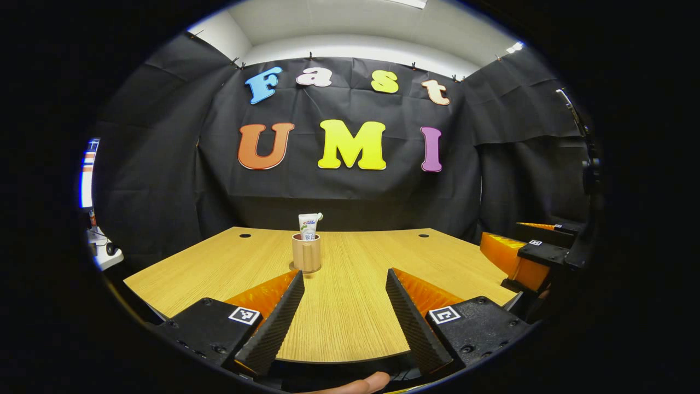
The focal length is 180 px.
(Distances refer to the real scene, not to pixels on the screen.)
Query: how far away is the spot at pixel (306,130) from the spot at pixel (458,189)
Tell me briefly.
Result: It comes to 35.9 in.
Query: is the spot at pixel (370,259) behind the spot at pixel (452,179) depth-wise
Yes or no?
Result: no
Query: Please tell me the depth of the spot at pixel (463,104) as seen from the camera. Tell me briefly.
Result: It's about 32.6 in away.
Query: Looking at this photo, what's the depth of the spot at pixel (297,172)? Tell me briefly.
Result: Estimated at 30.8 in.
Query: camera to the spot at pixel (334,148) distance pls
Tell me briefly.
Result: The depth is 31.8 in.
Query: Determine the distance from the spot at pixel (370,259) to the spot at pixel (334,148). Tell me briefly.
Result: I'd say 23.4 in.
